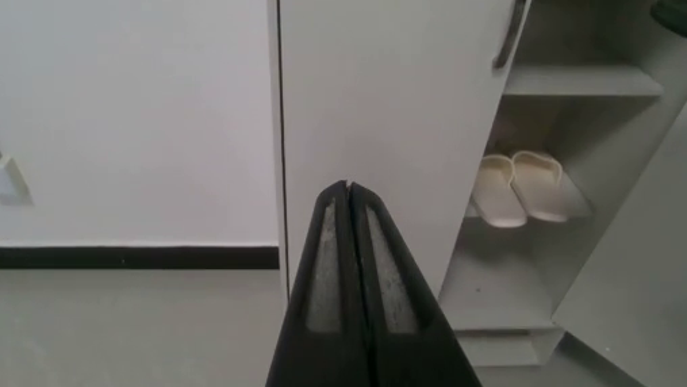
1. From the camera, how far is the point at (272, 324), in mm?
About 922 mm.
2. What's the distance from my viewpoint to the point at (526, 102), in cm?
About 82.8 cm.
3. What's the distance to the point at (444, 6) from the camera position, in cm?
About 43.8 cm.
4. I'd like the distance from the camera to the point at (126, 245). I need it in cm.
About 96.5 cm.
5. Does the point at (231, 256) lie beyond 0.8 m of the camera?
Yes.
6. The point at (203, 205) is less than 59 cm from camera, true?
No.
